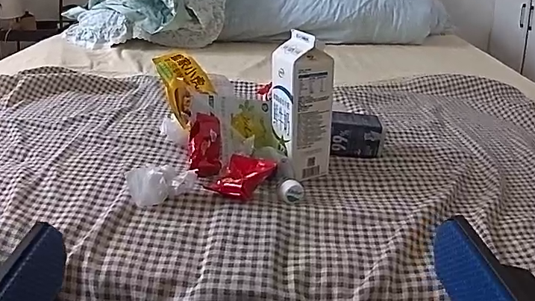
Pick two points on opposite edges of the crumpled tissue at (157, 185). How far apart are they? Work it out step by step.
Physical size: about 9.2 cm
Edge pixels: (128, 189), (197, 182)
Size in pixels = sqrt((197 - 128)^2 + (189 - 182)^2) = 69 px
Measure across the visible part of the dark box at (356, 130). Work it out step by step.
Physical size: about 7.8 cm
Edge pixels: (355, 157), (358, 112)
Size in pixels = sqrt((358 - 355)^2 + (157 - 112)^2) = 45 px
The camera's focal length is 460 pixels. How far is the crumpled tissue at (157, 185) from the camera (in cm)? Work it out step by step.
Distance = focal length * physical size / size in pixels = 460 * 9.2 / 69 = 61.3 cm
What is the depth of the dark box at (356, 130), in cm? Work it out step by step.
Distance = focal length * physical size / size in pixels = 460 * 7.8 / 45 = 79.7 cm
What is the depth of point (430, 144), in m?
0.845
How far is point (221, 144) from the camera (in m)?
0.694
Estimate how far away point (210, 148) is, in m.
0.675
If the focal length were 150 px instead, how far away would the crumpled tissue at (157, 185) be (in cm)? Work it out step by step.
Distance = focal length * physical size / size in pixels = 150 * 9.2 / 69 = 20.0 cm
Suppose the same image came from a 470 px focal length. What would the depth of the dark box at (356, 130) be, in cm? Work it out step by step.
Distance = focal length * physical size / size in pixels = 470 * 7.8 / 45 = 81.5 cm
